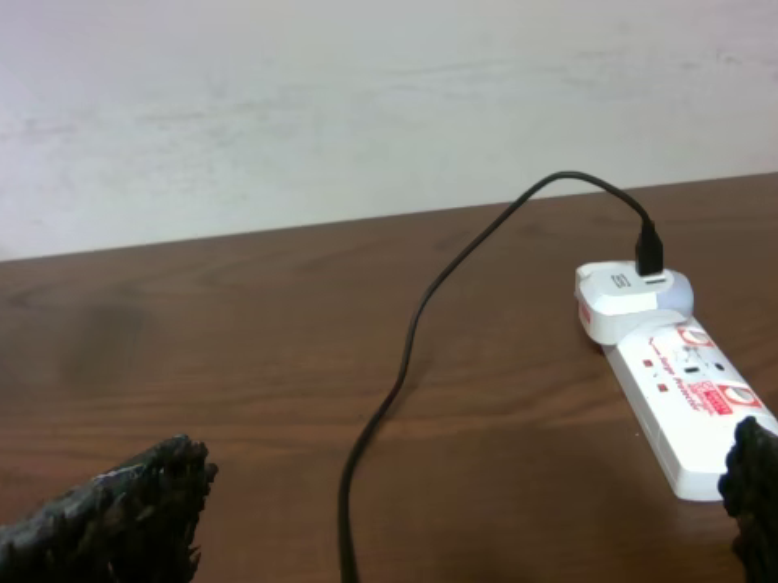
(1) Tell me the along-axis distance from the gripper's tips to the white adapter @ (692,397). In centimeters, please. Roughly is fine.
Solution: 17 cm.
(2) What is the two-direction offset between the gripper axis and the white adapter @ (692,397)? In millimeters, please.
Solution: 134 mm to the right, 107 mm down.
